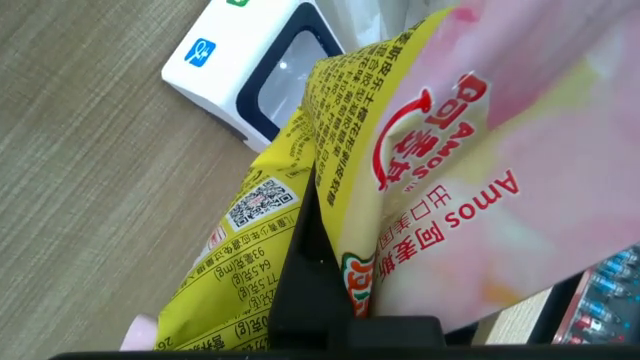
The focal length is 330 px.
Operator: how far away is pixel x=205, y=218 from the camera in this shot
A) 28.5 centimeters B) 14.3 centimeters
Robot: A)
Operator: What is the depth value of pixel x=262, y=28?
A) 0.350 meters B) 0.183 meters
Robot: B)
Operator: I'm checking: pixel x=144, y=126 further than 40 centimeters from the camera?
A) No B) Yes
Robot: A)
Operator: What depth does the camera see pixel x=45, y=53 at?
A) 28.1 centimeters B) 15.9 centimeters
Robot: B)
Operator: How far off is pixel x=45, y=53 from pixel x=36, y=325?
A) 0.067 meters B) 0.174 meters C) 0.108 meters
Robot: B)
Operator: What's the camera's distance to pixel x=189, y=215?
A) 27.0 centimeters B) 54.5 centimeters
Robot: A)
